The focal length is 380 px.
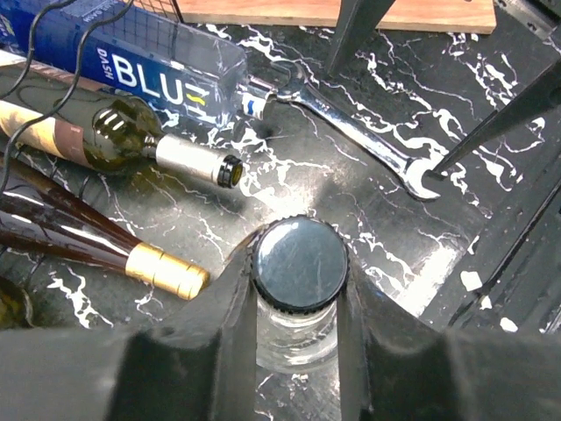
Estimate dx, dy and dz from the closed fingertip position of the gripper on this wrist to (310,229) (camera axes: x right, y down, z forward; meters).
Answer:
(0.002, -0.014, -0.037)

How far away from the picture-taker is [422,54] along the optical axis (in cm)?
42.3

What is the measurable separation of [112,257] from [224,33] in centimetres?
27.7

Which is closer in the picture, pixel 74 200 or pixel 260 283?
pixel 260 283

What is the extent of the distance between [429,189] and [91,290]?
33.7cm

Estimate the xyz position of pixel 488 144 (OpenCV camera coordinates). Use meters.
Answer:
(0.223, -0.071, 0.391)

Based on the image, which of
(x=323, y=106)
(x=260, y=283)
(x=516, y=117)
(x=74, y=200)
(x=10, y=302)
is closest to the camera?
(x=260, y=283)

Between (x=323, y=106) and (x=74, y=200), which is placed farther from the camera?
(x=323, y=106)

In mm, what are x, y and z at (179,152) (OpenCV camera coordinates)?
(-84, -49, 323)

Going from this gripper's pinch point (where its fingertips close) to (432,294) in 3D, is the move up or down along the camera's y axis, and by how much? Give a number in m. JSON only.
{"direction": "down", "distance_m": 0.060}

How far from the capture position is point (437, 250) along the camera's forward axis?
360 millimetres

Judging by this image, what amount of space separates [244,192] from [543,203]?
30.8cm

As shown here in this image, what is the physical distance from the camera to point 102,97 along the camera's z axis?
0.325m

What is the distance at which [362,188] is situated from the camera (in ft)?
1.245

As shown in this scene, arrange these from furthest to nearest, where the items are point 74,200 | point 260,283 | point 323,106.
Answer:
point 323,106, point 74,200, point 260,283

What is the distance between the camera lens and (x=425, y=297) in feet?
1.140

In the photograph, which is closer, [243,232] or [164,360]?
[164,360]

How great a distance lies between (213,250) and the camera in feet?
1.199

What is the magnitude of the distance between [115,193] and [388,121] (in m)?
0.290

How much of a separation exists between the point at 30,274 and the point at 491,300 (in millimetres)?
435

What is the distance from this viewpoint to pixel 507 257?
362mm

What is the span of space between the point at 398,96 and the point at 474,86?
9.0 centimetres

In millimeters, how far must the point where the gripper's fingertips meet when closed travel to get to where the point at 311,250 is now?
40

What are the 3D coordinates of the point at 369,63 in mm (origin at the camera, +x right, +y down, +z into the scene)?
(101, -165, 421)

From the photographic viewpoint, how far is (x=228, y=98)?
1.117 feet

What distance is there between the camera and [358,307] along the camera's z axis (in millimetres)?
100

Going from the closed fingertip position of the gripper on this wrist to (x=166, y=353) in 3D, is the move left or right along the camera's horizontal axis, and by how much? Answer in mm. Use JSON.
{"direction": "left", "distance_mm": 24}
